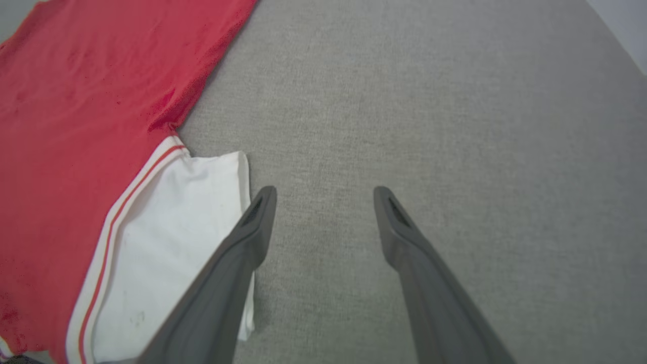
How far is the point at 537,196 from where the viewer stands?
155 millimetres

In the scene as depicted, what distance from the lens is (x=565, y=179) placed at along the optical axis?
15.9 cm

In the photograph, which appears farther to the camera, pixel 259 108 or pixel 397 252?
pixel 259 108

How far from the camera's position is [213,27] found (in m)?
0.252

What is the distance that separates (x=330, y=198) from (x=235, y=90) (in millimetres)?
125

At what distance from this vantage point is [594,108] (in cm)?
18.5

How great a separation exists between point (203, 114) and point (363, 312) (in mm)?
183

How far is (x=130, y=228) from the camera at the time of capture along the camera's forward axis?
159 mm

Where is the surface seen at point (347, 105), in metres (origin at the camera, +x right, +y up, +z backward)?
(0.019, 0.058, -0.193)

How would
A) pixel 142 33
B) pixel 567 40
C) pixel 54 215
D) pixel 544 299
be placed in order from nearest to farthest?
pixel 544 299 < pixel 54 215 < pixel 567 40 < pixel 142 33

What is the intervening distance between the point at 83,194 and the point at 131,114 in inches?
2.89

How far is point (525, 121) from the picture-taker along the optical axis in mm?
180

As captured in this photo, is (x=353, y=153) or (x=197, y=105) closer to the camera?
(x=353, y=153)

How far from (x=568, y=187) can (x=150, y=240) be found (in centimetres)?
27.5

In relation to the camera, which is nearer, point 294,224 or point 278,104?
point 294,224

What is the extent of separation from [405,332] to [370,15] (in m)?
0.273

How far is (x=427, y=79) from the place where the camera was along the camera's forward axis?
0.202m

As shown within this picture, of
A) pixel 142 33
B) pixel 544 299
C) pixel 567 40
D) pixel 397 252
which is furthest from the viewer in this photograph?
pixel 142 33

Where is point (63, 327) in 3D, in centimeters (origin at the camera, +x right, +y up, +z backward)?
(-15.6, -8.9, -13.7)

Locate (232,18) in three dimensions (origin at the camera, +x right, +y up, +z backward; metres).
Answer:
(-0.096, 0.171, -0.257)

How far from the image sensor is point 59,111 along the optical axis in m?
0.214

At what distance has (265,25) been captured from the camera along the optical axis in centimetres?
24.7

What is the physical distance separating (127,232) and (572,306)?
270 mm
